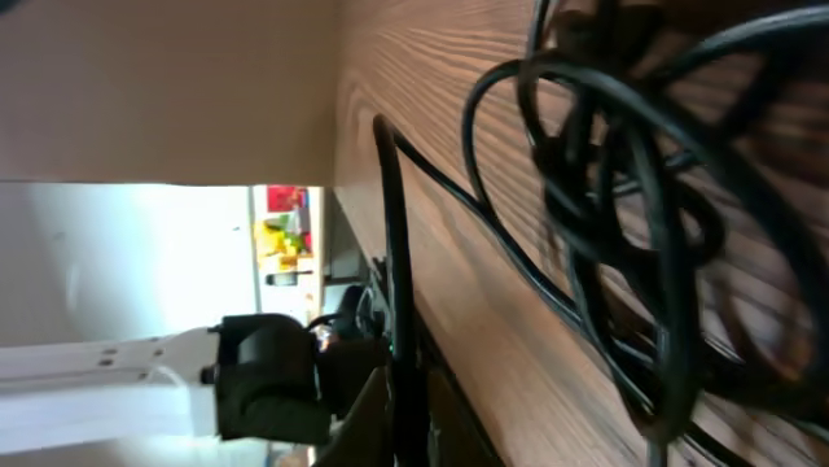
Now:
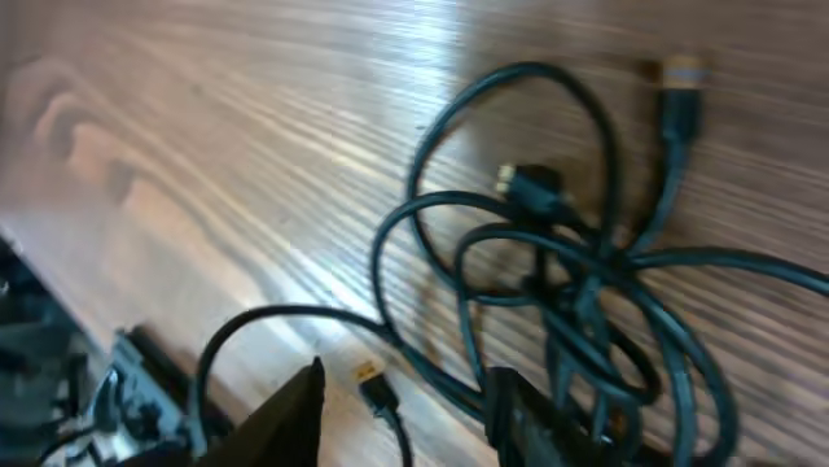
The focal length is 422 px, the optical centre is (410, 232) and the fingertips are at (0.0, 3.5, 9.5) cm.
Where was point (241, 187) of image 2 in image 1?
[429, 127]
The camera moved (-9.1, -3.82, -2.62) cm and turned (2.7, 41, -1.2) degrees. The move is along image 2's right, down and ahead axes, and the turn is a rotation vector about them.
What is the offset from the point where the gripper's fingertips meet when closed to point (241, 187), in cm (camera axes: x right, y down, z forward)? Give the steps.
In image 1: (429, 127)
Lens distortion: small
With the camera's turn undone = (429, 127) rotated by (-2.7, -41, 1.2) degrees = (80, 120)
Parallax in x = 80 - 241 = -161 px
Pixels from centre = 80 - 410 = -330 px
Depth = (focal length · move right - pixels from centre · move ahead) / parallax = (422 · (-9.1) - (-330) · (-2.62)) / (-161) = (-3840.2 - 864.6) / (-161) = -4704.8 / (-161) = 29.2 cm
Right of the camera = (x - centre x) · depth / focal length = (241 - 410) · 29.2 / 422 = -11.7 cm
Down from the camera = (y - centre y) · depth / focal length = (187 - 232) · 29.2 / 422 = -3.1 cm
From the fingertips = (right, down, depth) - fingertips = (-11.7, -3.1, 29.2) - (0.0, 3.5, 9.5) = (-11.7, -6.6, 19.7) cm
Would closing now pinch that exact spot? no
